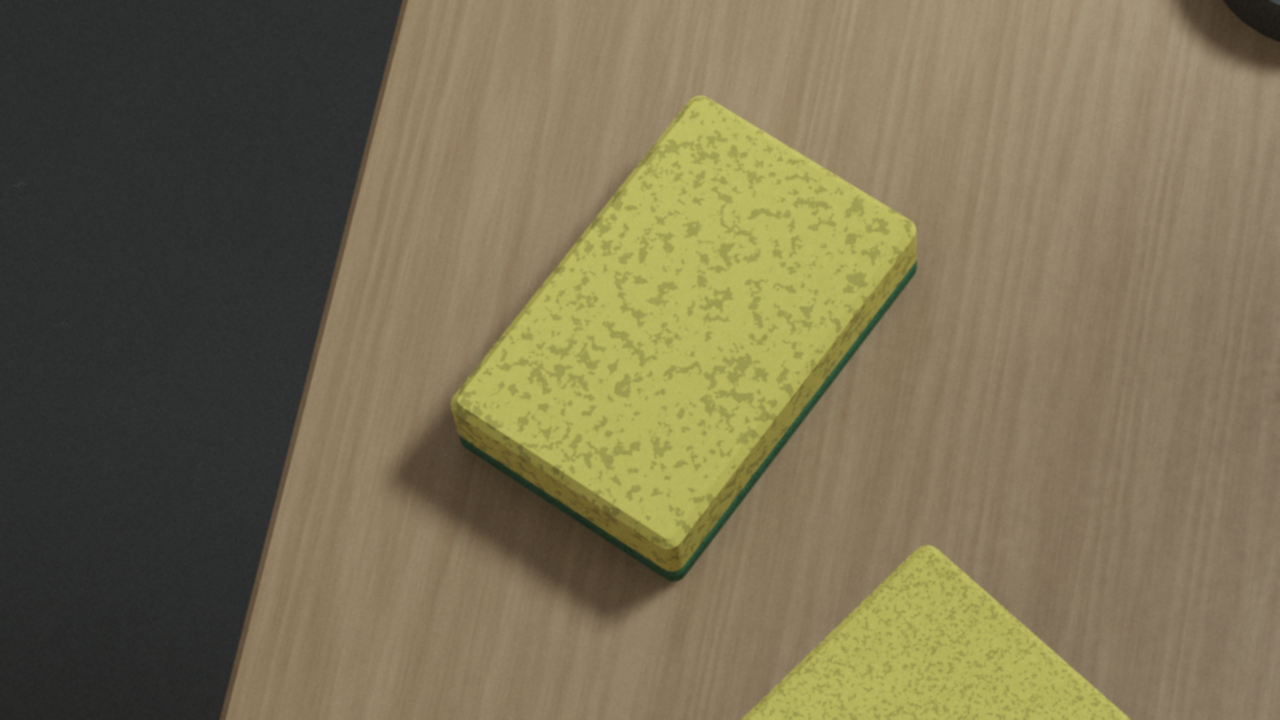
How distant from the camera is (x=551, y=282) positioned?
3.367 ft

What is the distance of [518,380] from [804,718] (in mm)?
122

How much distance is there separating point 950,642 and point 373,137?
226 mm

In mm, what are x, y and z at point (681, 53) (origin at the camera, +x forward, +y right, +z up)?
(1080, 11, 83)

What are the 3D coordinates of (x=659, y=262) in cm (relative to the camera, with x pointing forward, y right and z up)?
(102.6, 0.5, 2.5)

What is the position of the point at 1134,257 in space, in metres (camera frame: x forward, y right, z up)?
(1.045, 0.129, 0.027)

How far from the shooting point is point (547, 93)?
1078 mm

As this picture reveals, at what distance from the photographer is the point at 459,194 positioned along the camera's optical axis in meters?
1.067

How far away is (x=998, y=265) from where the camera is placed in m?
1.047

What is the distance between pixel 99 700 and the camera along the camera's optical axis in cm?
193.8

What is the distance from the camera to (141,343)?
6.618ft

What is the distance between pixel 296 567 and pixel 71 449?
98.9 cm

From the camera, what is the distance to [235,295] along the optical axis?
2.025 metres

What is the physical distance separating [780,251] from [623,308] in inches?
1.69

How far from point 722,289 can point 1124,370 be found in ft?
0.349

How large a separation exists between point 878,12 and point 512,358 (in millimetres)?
149

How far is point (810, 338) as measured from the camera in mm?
1014

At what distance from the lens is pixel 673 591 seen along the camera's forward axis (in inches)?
39.98

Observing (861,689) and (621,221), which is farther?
(621,221)
